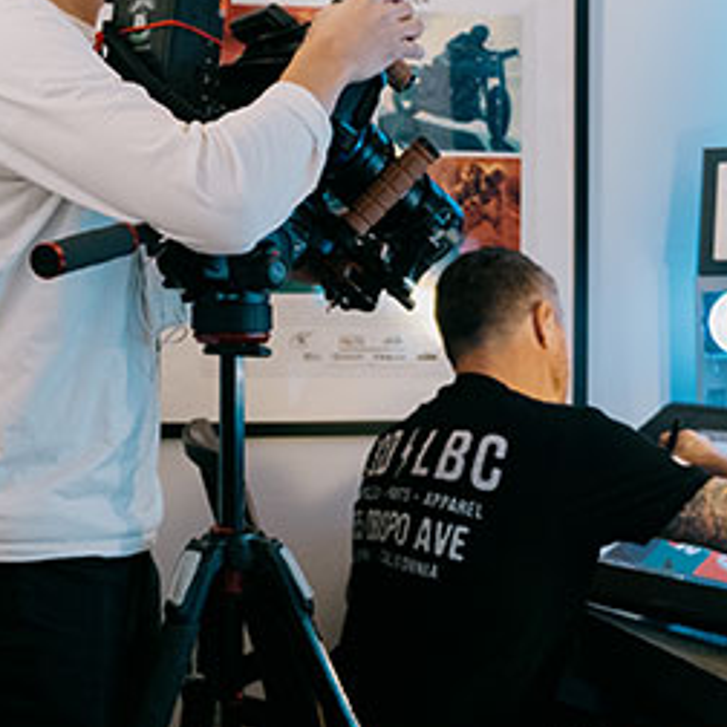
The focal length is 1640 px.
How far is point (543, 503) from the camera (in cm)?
199.7
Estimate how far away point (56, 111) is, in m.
1.479
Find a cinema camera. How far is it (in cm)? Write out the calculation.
Pixel: (327, 229)
Opposite edges: (113, 15), (408, 304)
Apparent span = √((408 − 113)² + (304 − 15)²) = 413 px
Physical span ≈ 41.3 cm
Distance = focal length × physical span / apparent span = 1640 × 41.3 / 413 = 164.0 cm
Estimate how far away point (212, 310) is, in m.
1.578
